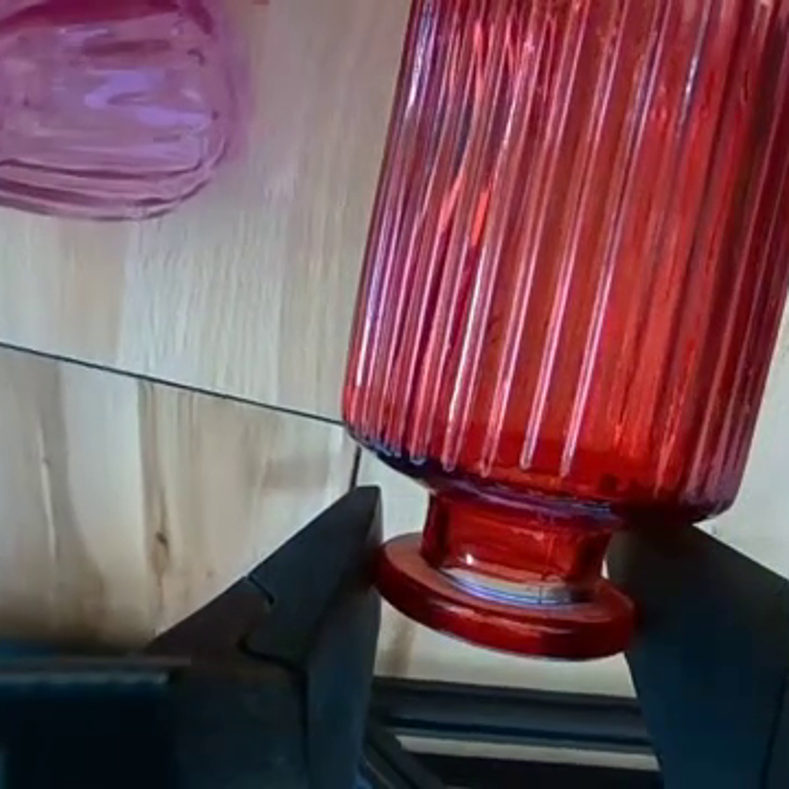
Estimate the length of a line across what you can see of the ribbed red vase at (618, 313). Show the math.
Physical size ≈ 5.0 cm
Edges: (366, 266), (773, 343)
Apparent size = √((773 - 366)² + (343 - 266)²) = 414 px
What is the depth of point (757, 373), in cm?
8.5
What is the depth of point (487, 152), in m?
0.079
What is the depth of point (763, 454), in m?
0.318
